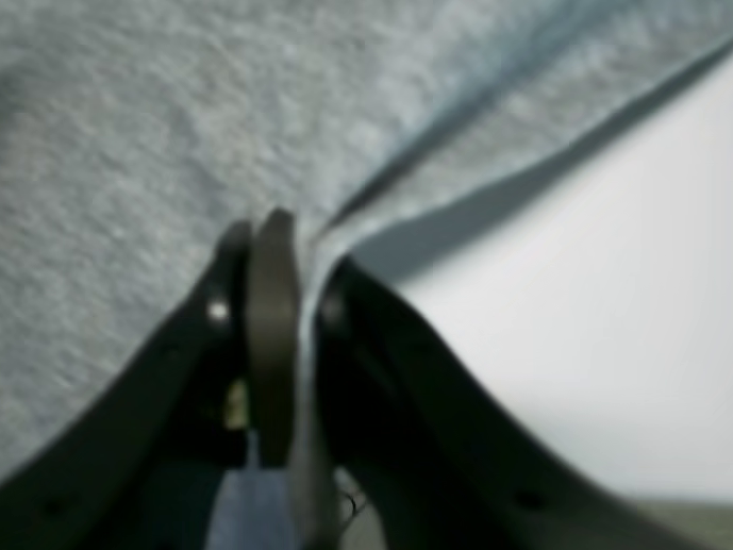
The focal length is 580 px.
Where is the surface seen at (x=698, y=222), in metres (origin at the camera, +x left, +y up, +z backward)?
(-0.059, 0.009, -0.113)

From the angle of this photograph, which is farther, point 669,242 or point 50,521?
point 669,242

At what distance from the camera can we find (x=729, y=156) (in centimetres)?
11.2

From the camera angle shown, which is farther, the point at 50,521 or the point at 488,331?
the point at 488,331

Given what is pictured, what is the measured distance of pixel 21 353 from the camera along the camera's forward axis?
0.13 m

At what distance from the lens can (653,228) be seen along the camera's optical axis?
114 mm

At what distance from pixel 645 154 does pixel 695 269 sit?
0.89 inches

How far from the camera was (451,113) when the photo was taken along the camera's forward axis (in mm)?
105

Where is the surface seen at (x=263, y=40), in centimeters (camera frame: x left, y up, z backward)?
(2.1, 4.7, -11.7)

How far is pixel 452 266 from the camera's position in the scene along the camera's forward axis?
116 millimetres

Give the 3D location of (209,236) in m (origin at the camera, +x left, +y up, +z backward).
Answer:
(0.034, 0.008, -0.120)

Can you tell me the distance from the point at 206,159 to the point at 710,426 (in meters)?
0.11

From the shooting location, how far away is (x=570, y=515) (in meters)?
0.06

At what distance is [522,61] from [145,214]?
8.1 centimetres

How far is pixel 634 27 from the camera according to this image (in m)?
0.10

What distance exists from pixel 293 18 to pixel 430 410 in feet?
0.27

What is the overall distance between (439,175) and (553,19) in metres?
0.03

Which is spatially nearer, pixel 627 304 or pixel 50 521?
pixel 50 521

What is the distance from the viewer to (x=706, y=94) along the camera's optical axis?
110mm

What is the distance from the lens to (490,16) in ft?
0.33
